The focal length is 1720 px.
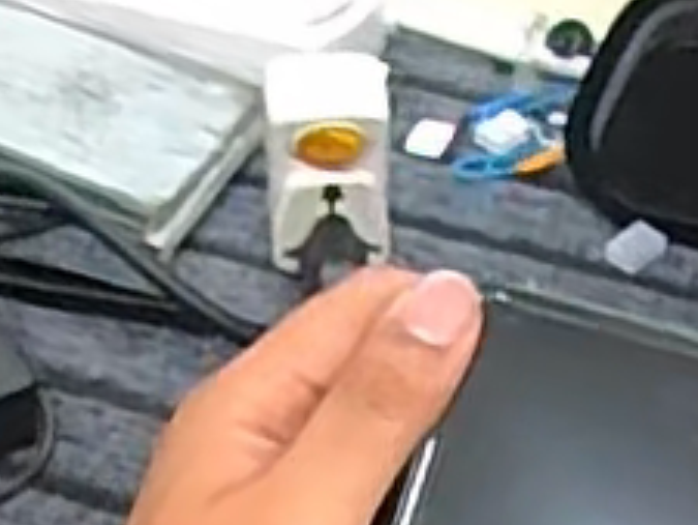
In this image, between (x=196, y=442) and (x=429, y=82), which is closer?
(x=196, y=442)

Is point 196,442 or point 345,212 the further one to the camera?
point 345,212

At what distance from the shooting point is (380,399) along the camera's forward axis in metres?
0.342

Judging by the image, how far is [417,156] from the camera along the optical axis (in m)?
0.572

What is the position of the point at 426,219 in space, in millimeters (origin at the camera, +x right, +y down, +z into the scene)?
(24, -14, 549)

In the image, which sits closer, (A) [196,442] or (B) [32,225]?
(A) [196,442]

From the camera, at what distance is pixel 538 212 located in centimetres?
55.3

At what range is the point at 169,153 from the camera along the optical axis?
0.539m

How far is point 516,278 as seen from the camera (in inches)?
20.52

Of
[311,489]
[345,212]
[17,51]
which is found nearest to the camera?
[311,489]

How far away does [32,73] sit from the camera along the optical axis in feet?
1.829

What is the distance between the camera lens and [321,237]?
0.510 metres

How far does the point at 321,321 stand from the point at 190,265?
0.177 metres

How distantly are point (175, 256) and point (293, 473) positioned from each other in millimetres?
207

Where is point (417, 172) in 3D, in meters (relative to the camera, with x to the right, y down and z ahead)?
(0.022, -0.029, 0.563)

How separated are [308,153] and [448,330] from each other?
0.530 ft

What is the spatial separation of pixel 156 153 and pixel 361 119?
0.245 ft

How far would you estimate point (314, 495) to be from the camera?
0.329 m

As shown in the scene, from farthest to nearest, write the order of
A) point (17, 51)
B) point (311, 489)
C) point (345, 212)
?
point (17, 51) → point (345, 212) → point (311, 489)

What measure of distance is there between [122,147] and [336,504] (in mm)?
233

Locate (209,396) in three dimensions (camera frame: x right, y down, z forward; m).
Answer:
(-0.029, 0.027, 0.354)

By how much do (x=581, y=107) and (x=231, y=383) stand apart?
0.696ft

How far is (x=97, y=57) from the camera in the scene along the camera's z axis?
57.1cm
